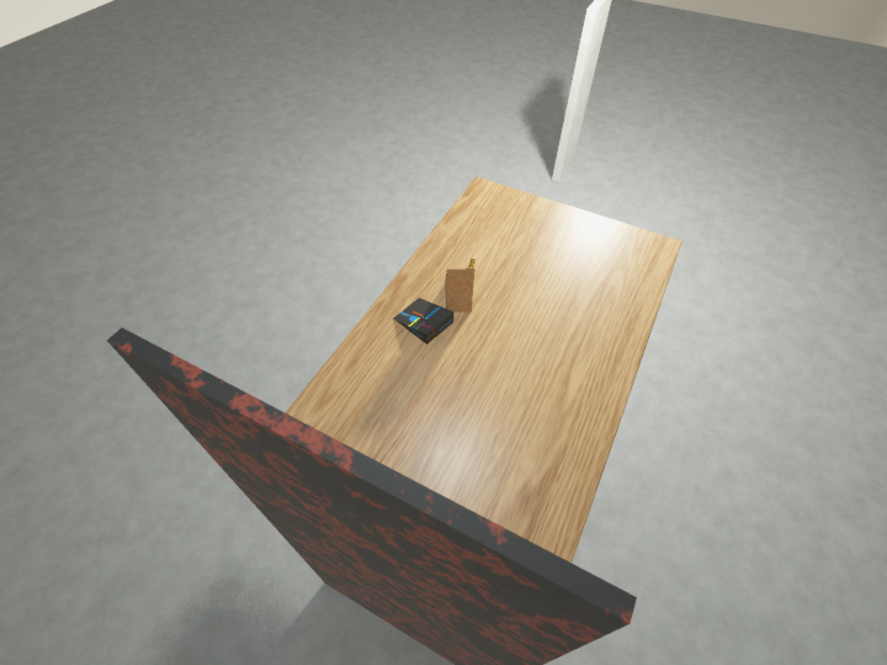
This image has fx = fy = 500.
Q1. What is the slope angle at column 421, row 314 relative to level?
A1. 19°

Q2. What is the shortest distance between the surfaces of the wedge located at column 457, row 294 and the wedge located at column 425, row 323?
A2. 0.01 m

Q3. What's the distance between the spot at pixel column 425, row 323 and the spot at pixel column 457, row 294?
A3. 0.09 m

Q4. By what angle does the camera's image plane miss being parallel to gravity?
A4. 53°

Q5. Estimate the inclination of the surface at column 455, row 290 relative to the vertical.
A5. 0°

